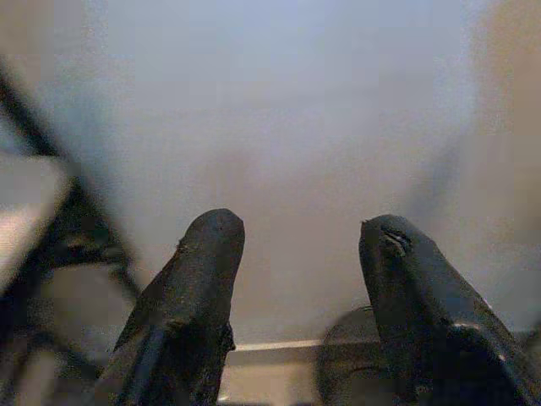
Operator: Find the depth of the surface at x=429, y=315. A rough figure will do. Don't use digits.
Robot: six centimetres
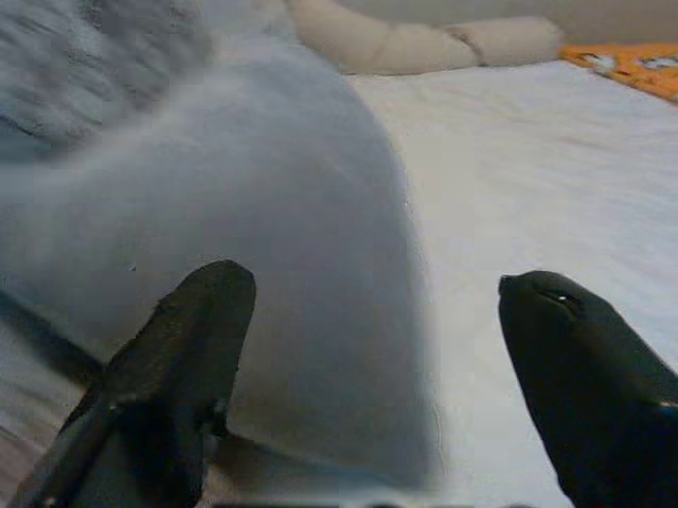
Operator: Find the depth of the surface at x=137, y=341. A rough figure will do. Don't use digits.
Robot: seven centimetres
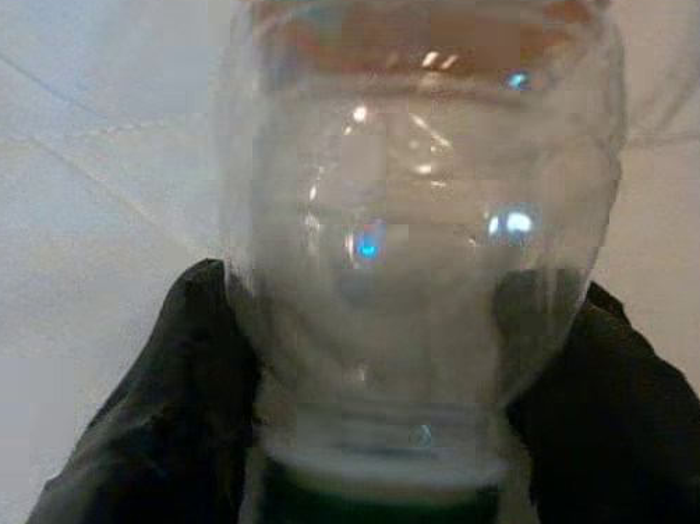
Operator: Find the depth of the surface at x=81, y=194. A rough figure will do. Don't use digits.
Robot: eleven centimetres
